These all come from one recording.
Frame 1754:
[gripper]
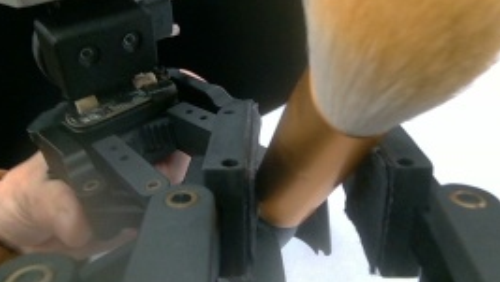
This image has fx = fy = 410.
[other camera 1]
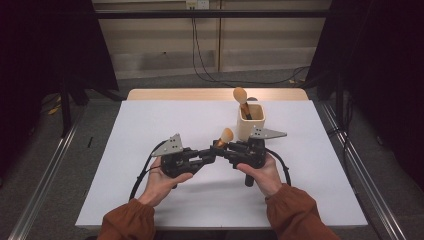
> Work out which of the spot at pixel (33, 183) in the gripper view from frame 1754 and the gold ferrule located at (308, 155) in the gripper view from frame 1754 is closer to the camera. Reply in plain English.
Closer: the gold ferrule located at (308, 155) in the gripper view from frame 1754
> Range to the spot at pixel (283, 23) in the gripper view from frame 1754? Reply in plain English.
Estimated at 1187 mm.
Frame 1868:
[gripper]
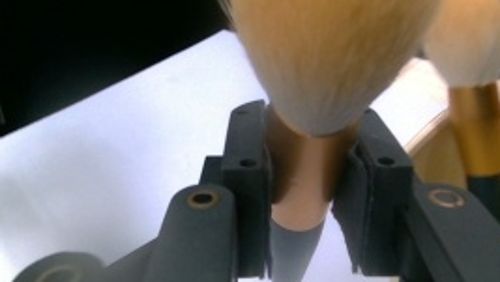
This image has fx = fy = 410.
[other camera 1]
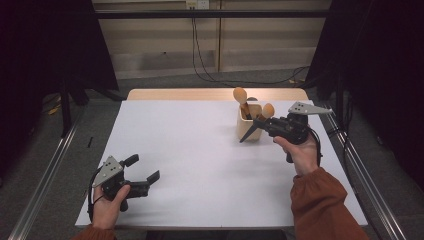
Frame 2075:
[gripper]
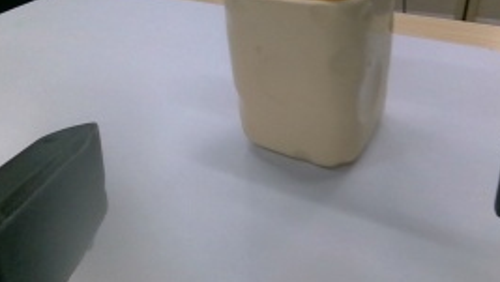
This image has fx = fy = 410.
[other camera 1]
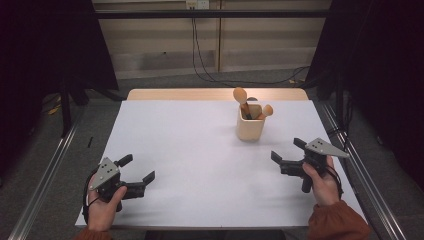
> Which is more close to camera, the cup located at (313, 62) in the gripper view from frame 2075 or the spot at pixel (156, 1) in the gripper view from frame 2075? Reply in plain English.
Looks like the cup located at (313, 62) in the gripper view from frame 2075.
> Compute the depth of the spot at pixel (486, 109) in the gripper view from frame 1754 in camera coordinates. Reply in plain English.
Roughly 338 mm from the viewpoint.
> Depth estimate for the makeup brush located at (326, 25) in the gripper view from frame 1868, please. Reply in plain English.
It's about 58 mm away.
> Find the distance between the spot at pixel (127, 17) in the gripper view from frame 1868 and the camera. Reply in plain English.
I'd estimate 1088 mm.
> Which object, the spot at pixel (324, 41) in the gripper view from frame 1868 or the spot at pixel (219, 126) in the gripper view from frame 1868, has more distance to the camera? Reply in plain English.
That's the spot at pixel (219, 126) in the gripper view from frame 1868.
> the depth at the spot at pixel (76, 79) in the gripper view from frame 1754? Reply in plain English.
I'd say 165 mm.
